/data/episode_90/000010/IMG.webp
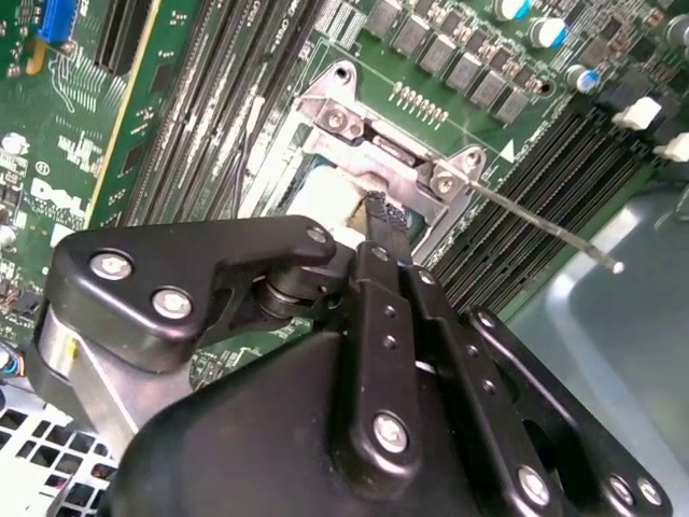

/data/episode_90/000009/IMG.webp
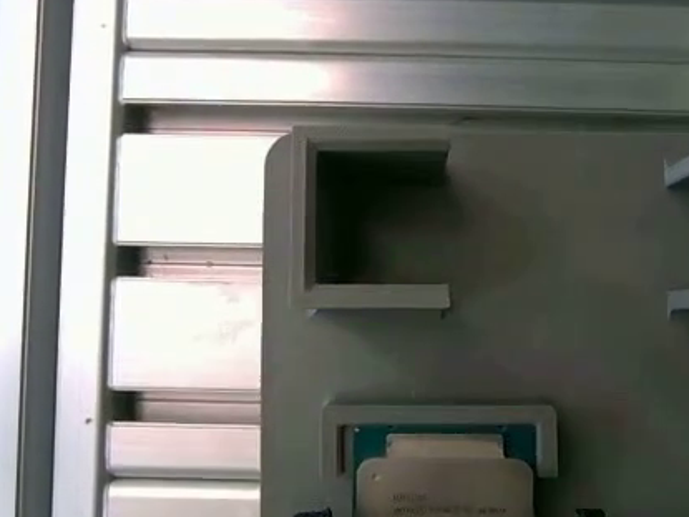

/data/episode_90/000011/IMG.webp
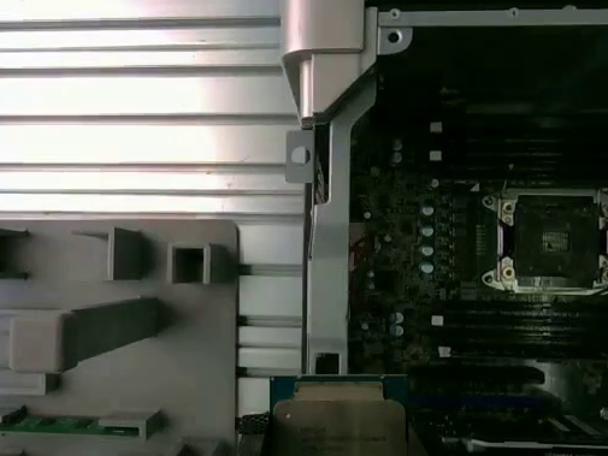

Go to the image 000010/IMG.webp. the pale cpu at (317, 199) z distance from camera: 159 millimeters.
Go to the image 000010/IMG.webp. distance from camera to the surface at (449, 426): 80 millimeters.
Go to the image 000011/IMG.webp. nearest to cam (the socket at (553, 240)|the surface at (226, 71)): The socket at (553, 240).
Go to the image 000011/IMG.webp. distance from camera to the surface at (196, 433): 361 millimeters.
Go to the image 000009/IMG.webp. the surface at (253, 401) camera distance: 185 millimeters.
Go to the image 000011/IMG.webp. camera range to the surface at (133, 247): 364 millimeters.
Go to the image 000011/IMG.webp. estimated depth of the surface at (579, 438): 264 millimeters.
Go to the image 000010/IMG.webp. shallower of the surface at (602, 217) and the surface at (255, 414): The surface at (255, 414).
